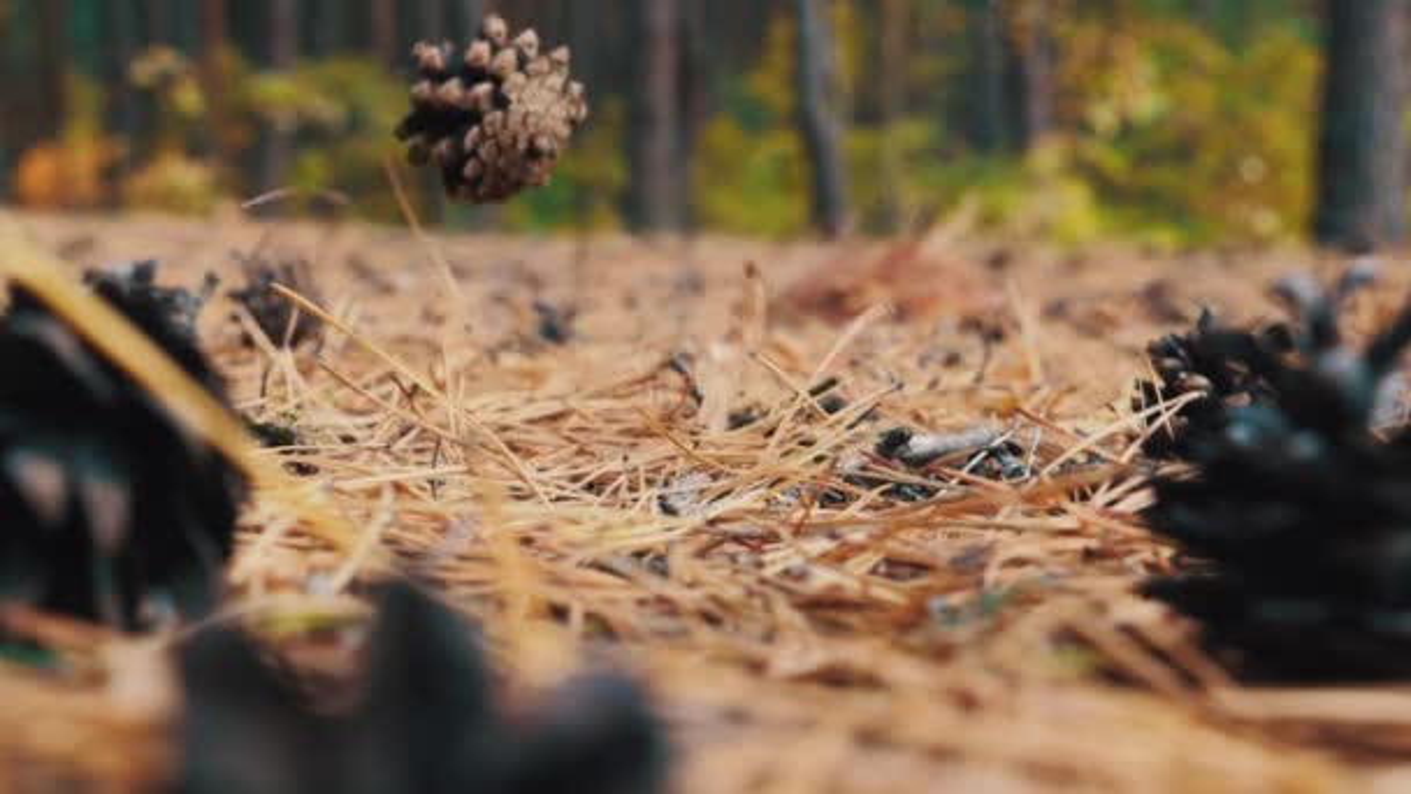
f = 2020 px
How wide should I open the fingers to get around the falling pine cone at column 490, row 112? The falling pine cone at column 490, row 112 has a width of 4.2 cm.
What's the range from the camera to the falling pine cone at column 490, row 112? The falling pine cone at column 490, row 112 has a depth from the camera of 50.8 cm.
